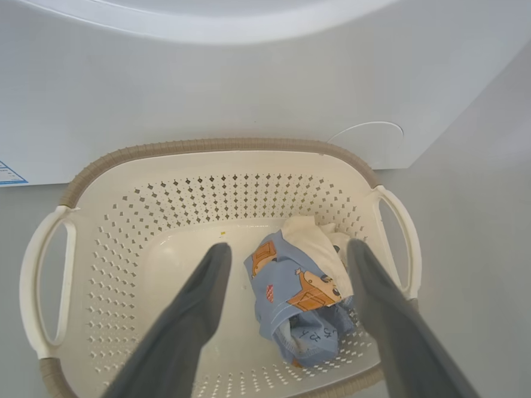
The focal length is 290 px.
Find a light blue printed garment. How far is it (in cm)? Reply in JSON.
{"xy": [301, 306], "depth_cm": 25.7}
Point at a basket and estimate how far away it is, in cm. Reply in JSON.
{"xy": [170, 197], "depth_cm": 33.2}
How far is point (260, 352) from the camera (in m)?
0.331
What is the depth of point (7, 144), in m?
0.281
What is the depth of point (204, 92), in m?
0.265
